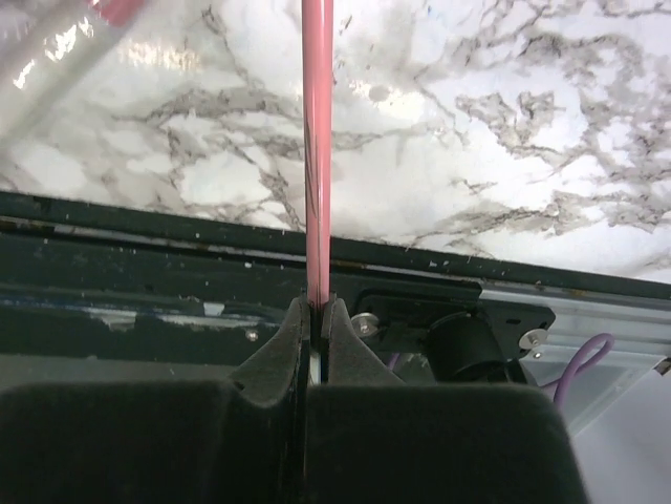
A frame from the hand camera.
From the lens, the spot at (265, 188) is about 27.5 cm away.
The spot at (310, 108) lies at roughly 10.1 cm from the camera.
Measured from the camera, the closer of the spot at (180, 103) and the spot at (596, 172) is the spot at (180, 103).
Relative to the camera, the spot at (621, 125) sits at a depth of 28.1 cm.
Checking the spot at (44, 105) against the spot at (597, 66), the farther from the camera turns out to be the spot at (597, 66).
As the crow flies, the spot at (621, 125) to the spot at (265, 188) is 24.8 cm.
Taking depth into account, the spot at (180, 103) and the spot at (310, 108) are 16.5 cm apart.
